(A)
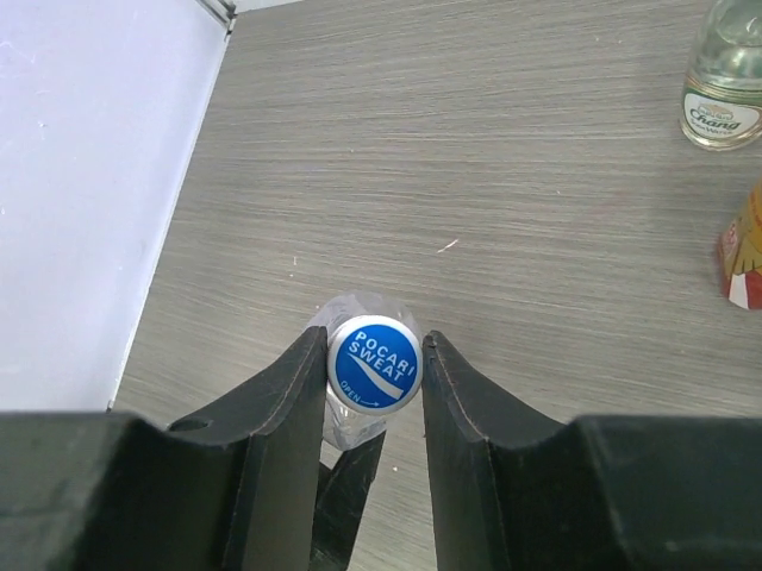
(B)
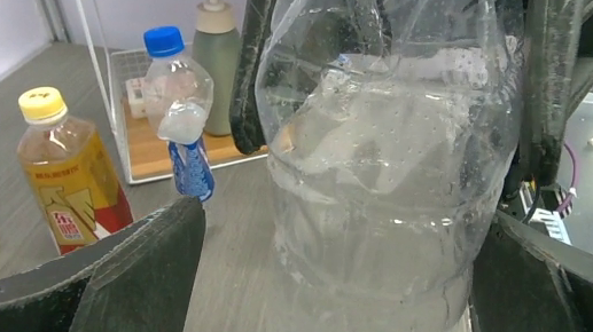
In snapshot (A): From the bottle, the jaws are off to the left as seen in the photo.
